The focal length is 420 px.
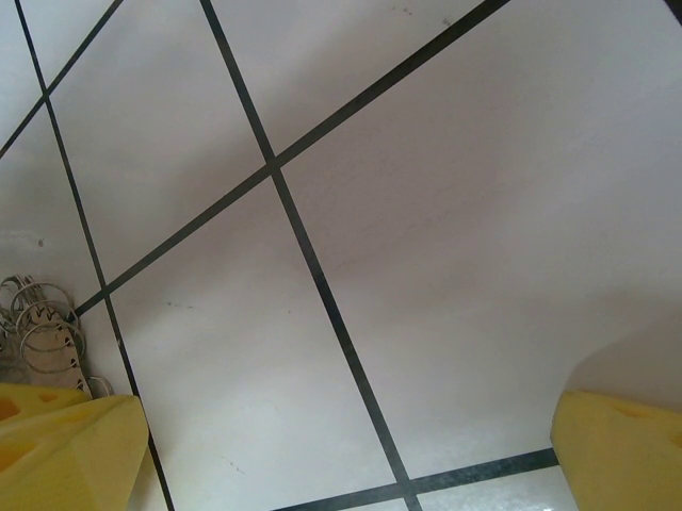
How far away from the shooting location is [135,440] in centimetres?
9.0

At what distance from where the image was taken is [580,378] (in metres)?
0.091

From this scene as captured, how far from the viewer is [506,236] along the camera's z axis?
0.098 m

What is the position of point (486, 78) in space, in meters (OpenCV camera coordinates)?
(0.035, -0.043, 0.099)

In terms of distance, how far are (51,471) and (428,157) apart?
9.9 cm

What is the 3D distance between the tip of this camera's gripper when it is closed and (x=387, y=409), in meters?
0.024

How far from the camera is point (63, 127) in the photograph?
18.8cm

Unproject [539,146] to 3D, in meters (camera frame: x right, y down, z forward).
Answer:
(0.045, -0.026, 0.094)

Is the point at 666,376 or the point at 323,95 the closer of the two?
the point at 666,376

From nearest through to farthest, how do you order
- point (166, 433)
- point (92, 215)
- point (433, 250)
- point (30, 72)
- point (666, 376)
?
1. point (666, 376)
2. point (433, 250)
3. point (166, 433)
4. point (92, 215)
5. point (30, 72)

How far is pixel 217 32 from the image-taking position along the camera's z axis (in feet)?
0.463

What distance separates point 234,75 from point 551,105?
0.097 meters

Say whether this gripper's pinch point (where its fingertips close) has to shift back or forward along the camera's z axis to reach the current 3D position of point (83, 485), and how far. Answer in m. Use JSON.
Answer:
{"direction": "back", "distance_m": 0.020}

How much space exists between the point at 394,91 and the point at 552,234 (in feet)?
0.177

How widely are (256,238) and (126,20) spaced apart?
110mm

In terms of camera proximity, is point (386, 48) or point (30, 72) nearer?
point (386, 48)

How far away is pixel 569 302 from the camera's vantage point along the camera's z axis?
0.301 feet

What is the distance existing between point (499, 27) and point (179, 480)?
0.583 feet

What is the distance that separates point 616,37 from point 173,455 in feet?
0.603

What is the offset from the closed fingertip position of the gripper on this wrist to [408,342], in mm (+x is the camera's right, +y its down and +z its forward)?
(16, -13, 17)

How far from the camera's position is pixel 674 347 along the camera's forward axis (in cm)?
8.3

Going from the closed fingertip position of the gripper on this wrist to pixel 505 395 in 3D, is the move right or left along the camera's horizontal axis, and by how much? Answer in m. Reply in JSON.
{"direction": "right", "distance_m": 0.037}

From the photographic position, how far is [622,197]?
0.285ft

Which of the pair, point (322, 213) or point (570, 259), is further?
point (322, 213)

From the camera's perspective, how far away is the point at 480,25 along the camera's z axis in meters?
0.100

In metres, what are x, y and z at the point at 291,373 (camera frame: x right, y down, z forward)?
(-0.015, 0.035, 0.129)

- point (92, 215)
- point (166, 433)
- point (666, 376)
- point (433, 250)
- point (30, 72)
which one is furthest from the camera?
point (30, 72)
